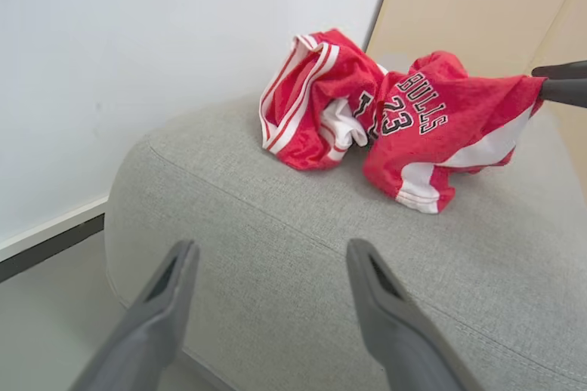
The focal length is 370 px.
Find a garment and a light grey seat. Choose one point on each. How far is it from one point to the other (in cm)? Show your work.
Garment: pixel (441, 120), depth ≈ 32.4 cm
Light grey seat: pixel (498, 265), depth ≈ 31.8 cm
Offset in the image plane ≈ 13.7 cm
Depth offset = 32.4 - 31.8 = 0.6 cm
Distance = sqrt(offset in the image plane^2 + depth offset^2) = sqrt(13.7^2 + 0.6^2) = 13.7 cm
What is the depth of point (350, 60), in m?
0.359
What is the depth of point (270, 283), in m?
0.337
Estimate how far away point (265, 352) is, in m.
0.362
